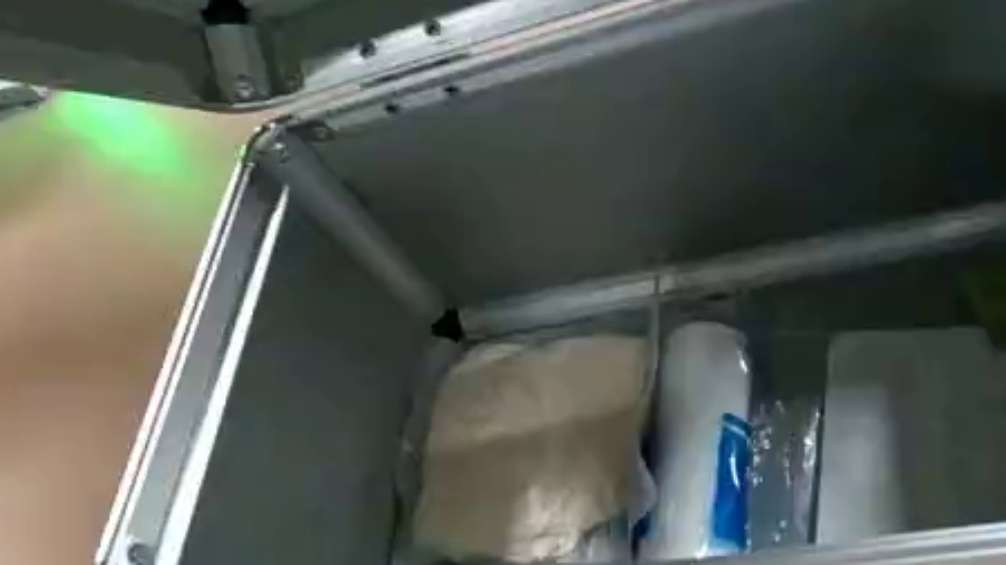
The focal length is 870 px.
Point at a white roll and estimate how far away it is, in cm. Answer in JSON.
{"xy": [705, 371], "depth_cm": 27.6}
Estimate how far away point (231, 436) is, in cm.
22.5
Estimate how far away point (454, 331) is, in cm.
34.2
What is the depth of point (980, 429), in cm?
26.0
